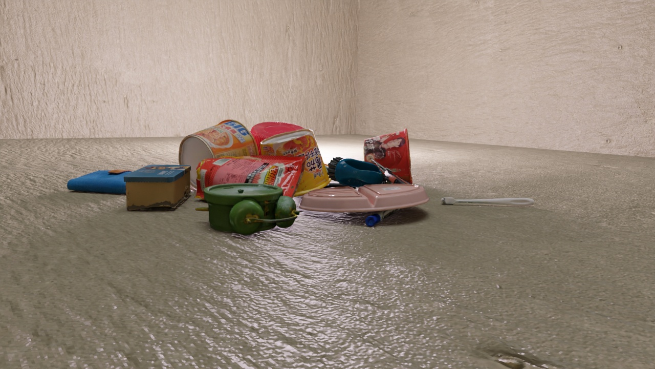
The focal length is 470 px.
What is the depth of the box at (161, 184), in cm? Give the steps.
Opposite edges: (125, 187), (190, 187)
Physical span across the line of sight ~ 11.8 cm
Span in the image = 190 - 125 = 65 px
Distance = focal length * physical span / span in the image = 470 * 11.8 / 65 = 85.3 cm
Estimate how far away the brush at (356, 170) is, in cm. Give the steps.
Opposite edges: (327, 168), (384, 178)
Physical span across the line of sight ~ 11.8 cm
Span in the image = sqrt((384 - 327)**2 + (178 - 168)**2) = 58 px
Distance = focal length * physical span / span in the image = 470 * 11.8 / 58 = 95.6 cm
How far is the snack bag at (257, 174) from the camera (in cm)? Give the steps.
Opposite edges: (196, 177), (301, 174)
Physical span across the line of sight ~ 19.1 cm
Span in the image = sqrt((301 - 196)**2 + (177 - 174)**2) = 105 px
Distance = focal length * physical span / span in the image = 470 * 19.1 / 105 = 85.5 cm
